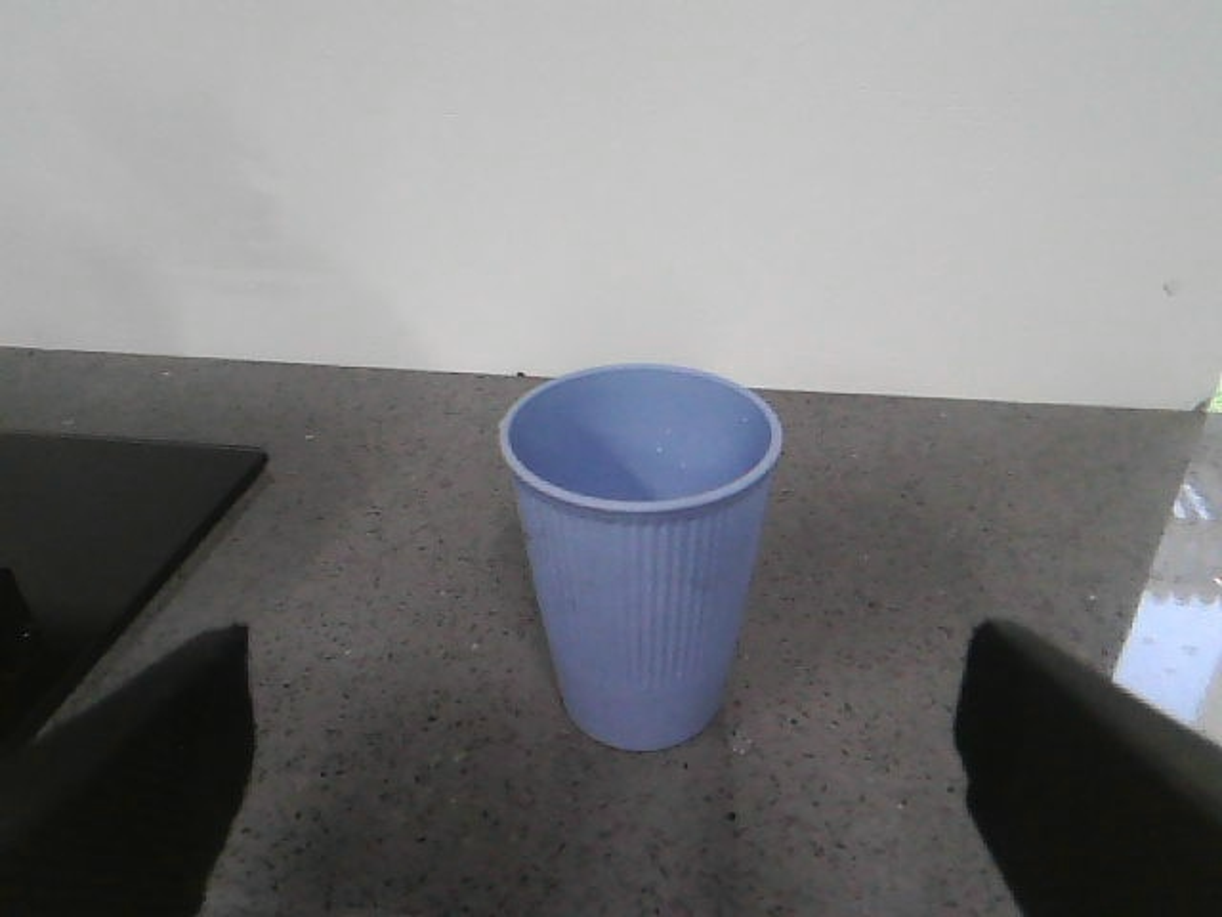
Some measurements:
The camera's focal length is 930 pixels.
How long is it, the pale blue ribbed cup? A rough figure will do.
Approx. 12 centimetres
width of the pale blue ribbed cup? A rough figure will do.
Approx. 7 centimetres
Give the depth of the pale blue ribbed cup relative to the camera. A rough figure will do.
Approx. 32 centimetres
